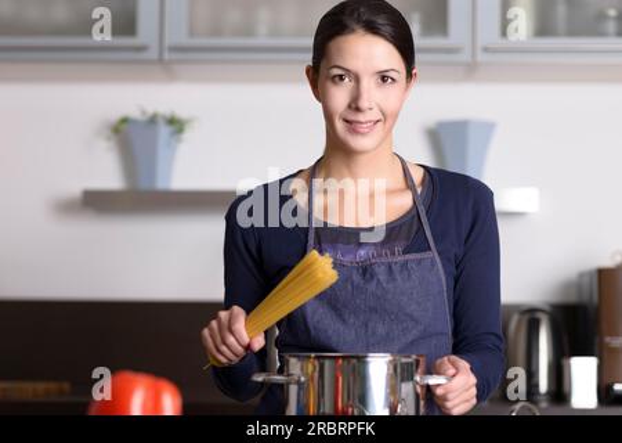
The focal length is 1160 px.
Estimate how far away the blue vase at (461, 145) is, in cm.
325.8
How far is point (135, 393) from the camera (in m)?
0.873
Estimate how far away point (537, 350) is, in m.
3.055
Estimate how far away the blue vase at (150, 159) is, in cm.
329.3
